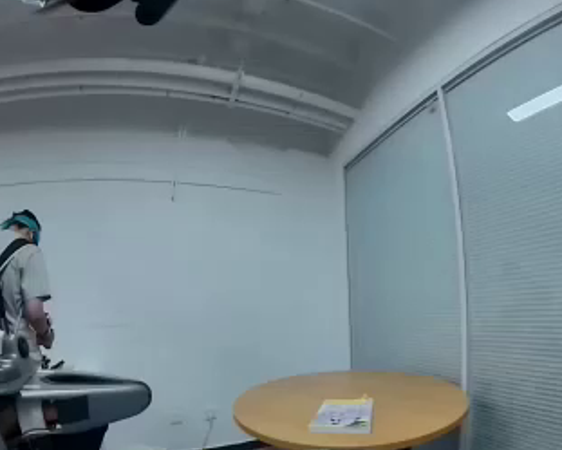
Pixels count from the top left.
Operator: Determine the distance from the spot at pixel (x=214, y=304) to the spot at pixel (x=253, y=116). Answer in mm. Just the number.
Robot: 1828
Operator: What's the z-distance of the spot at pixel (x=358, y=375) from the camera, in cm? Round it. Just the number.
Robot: 128
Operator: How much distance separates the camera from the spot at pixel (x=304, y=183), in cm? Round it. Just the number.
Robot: 268
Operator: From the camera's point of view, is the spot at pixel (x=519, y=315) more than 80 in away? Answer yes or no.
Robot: No.
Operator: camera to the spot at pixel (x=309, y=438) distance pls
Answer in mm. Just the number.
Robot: 595
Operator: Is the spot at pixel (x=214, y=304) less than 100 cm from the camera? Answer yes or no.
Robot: No.
